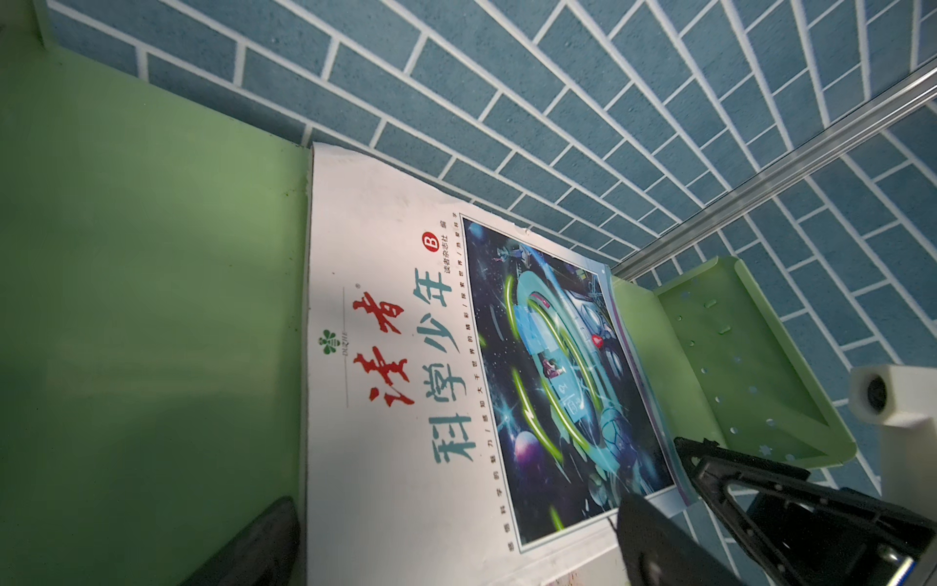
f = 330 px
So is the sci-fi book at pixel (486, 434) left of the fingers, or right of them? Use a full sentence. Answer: Measured against the claw, the sci-fi book at pixel (486, 434) lies right.
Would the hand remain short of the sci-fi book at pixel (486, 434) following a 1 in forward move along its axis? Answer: Yes
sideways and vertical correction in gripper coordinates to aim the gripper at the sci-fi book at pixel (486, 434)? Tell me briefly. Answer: It's 0.6 in right and 0.9 in down.
